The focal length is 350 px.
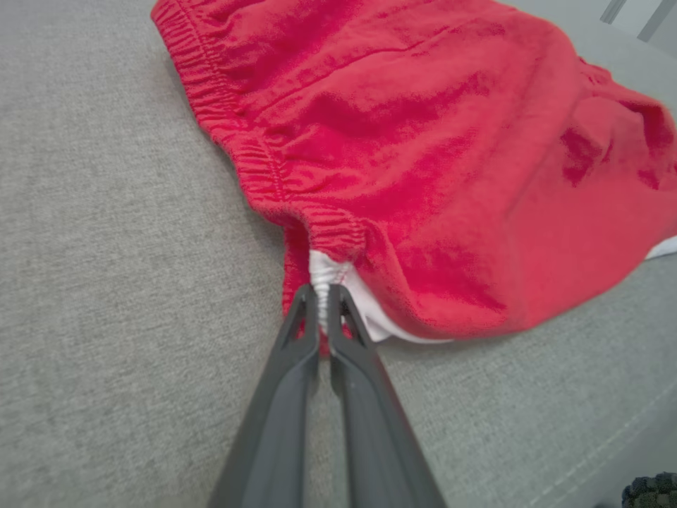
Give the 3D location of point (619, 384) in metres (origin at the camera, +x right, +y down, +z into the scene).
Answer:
(0.104, 0.048, 0.129)

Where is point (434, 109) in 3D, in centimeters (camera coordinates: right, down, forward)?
(4.0, -6.1, 14.6)

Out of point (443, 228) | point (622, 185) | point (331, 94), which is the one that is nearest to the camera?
point (443, 228)

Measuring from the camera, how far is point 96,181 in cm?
12.4

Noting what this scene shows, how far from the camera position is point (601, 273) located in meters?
0.151

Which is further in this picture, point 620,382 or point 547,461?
point 620,382

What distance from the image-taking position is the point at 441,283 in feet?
0.380

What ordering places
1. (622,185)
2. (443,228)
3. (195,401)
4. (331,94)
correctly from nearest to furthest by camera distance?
(195,401) → (443,228) → (331,94) → (622,185)

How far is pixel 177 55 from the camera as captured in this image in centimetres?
14.6

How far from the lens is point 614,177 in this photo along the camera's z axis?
0.594 feet

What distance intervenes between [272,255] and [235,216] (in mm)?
21

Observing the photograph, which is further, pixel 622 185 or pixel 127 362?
pixel 622 185

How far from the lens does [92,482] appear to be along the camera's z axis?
3.19 inches

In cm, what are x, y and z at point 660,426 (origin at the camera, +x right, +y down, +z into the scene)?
(11.7, 6.3, 12.4)

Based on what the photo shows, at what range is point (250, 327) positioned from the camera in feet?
0.359

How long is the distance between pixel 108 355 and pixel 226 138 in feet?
0.294

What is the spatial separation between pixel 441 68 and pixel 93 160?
0.486 feet

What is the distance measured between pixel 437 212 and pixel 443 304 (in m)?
0.032

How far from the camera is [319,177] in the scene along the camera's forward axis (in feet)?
0.446

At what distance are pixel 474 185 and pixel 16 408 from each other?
0.491 feet

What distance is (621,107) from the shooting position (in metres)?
0.181

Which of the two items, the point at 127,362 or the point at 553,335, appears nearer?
the point at 127,362

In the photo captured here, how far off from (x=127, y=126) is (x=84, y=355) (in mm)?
98
